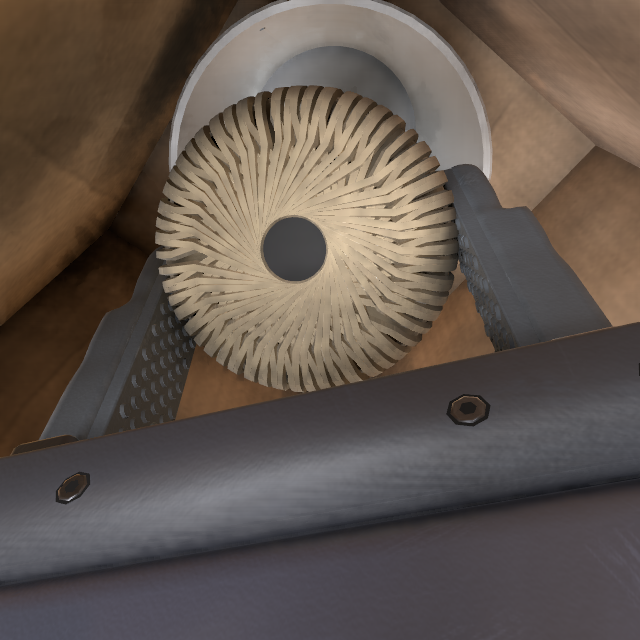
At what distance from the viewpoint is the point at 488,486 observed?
0.053m

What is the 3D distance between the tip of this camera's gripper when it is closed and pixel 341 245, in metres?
0.039

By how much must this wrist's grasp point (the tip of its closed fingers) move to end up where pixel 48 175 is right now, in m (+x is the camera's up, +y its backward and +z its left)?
(0.019, -0.003, 0.078)

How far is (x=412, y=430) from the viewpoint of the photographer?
0.061m

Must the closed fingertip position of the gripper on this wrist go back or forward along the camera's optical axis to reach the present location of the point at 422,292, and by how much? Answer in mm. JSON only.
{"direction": "back", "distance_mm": 37}

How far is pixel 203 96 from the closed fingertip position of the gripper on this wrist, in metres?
0.088

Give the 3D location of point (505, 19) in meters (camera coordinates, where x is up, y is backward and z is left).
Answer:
(0.100, -0.180, -0.062)

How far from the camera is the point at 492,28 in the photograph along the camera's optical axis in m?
0.212

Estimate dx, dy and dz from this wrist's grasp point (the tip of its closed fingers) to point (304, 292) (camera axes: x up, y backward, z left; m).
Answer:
(-0.017, 0.035, 0.002)

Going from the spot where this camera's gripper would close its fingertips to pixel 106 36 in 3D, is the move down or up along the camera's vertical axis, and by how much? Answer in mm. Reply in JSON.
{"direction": "up", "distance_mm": 47}

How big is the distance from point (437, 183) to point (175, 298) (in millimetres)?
64

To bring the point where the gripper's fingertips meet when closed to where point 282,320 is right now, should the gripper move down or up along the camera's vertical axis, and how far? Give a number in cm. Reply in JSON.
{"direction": "down", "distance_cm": 2.4}

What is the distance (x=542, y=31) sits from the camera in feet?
0.512

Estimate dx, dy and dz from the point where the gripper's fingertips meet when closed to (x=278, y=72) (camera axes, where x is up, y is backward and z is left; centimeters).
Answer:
(9.5, -10.6, 1.9)

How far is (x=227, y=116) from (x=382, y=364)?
65mm

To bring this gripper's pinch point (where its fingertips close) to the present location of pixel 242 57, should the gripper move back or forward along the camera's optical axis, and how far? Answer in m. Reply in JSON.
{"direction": "forward", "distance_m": 0.053}

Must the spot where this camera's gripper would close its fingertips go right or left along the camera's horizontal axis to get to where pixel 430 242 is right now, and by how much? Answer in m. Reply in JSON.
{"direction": "right", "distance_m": 0.025}

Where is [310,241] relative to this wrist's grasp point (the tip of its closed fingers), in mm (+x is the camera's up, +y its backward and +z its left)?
(-6, 36, 1)

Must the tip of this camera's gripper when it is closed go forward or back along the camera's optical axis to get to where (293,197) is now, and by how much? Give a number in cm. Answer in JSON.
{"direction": "back", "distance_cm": 3.9}

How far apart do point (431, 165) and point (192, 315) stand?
0.214ft
